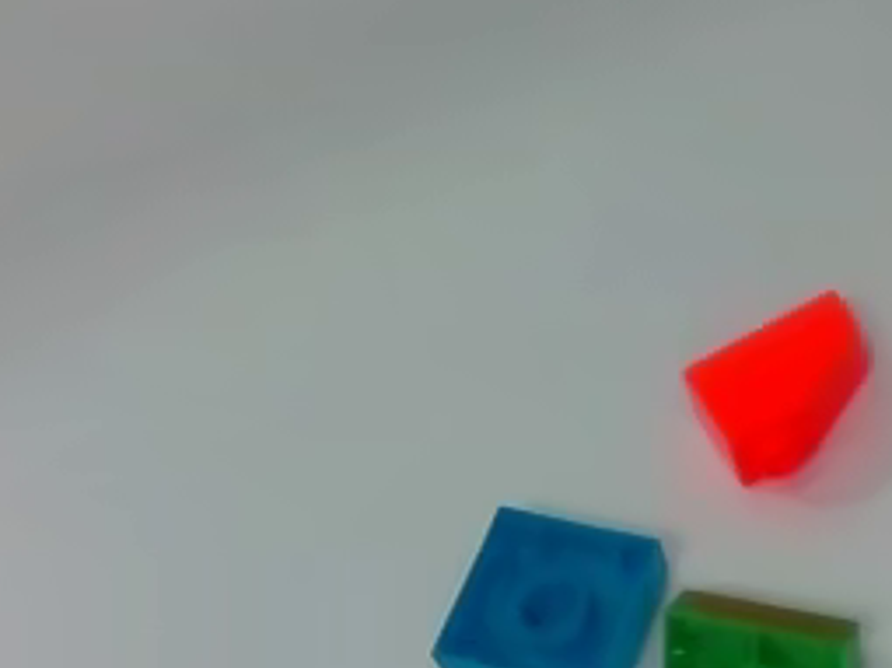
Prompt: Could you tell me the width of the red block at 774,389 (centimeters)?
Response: 3.2 centimeters

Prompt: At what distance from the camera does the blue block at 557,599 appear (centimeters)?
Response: 36.5 centimeters

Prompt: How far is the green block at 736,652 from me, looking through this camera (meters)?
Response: 0.350 meters

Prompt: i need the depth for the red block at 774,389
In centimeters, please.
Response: 37.1 centimeters

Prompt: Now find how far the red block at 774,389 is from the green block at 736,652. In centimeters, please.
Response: 5.0 centimeters

